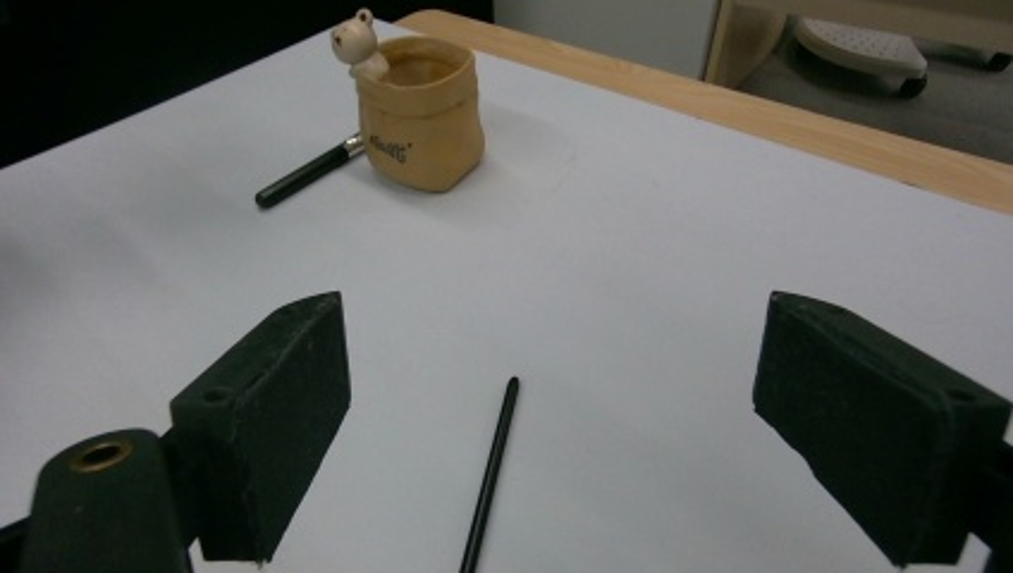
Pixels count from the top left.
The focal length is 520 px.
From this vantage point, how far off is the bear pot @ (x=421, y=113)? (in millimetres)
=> It's about 308 millimetres away.
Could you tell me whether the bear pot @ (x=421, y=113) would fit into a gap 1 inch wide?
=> nope
